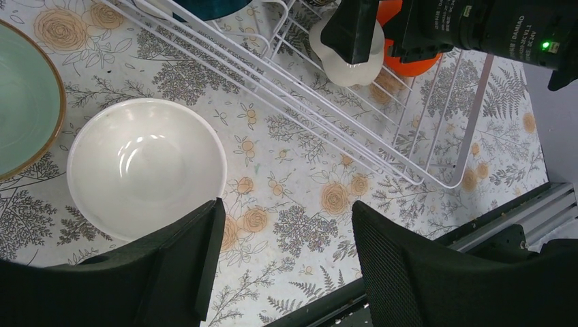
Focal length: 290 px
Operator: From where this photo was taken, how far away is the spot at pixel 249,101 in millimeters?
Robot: 330 mm
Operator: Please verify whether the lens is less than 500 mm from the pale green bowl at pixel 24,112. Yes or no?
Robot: Yes
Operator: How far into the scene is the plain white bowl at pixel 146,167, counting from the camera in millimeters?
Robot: 283 mm
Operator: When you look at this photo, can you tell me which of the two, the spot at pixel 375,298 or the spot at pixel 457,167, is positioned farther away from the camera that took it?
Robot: The spot at pixel 457,167
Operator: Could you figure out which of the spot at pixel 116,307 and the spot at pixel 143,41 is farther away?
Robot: The spot at pixel 143,41
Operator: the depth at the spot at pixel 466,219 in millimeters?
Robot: 469 mm
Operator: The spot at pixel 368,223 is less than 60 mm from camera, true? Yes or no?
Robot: No
